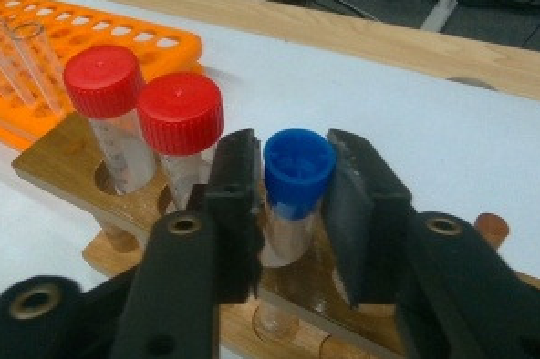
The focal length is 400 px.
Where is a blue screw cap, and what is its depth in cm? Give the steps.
Location: (298, 153)
Endpoints: (299, 130), (299, 217)
Size in pixels = 217 - 130 = 87 px
Actual size ~ 1.9 cm
Depth = focal length * actual size / size in pixels = 400 * 1.9 / 87 = 8.7 cm
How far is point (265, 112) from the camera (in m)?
0.288
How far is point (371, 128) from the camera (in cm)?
26.5
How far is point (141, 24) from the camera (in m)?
0.297
